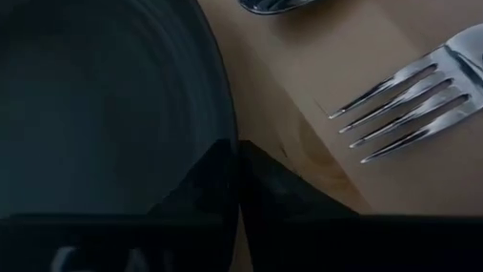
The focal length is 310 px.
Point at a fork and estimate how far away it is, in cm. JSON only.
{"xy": [467, 67], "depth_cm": 9.2}
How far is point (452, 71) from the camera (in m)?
0.10
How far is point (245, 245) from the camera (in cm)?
12.3
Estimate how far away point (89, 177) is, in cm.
14.5
